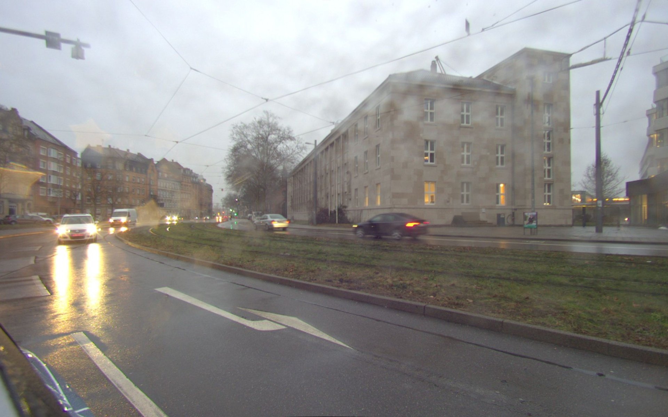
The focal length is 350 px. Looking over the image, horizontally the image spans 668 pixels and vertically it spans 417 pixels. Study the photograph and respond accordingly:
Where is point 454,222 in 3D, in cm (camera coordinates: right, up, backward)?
(1097, -132, -3031)

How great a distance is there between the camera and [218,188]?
59.6 metres

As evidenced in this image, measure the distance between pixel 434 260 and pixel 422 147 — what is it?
21.4m

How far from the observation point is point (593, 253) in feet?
36.9

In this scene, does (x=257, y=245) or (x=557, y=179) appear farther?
(x=557, y=179)

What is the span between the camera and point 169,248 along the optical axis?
47.3 feet

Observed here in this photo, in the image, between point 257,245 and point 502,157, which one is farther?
point 502,157

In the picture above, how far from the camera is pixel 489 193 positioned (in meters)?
31.3

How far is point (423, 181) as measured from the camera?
29699 mm

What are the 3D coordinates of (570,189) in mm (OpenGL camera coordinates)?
(21955, 1568, -31572)

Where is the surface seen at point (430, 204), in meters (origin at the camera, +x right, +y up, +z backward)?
(8.82, 0.25, -30.05)

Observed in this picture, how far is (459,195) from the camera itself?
1218 inches

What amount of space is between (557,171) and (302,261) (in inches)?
1199

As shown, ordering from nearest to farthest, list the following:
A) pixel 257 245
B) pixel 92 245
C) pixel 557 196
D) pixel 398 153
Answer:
1. pixel 257 245
2. pixel 92 245
3. pixel 398 153
4. pixel 557 196

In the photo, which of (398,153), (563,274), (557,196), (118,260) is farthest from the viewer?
(557,196)

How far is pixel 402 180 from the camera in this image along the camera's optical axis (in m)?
29.3

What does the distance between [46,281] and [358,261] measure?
24.9 feet

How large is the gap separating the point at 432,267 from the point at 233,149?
46.1m

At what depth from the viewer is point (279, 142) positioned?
52.2 metres

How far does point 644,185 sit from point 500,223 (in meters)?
28.4

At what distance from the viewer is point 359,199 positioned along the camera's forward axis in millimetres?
37169

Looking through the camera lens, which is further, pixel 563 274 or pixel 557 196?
pixel 557 196

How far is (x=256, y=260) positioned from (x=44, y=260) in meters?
7.87
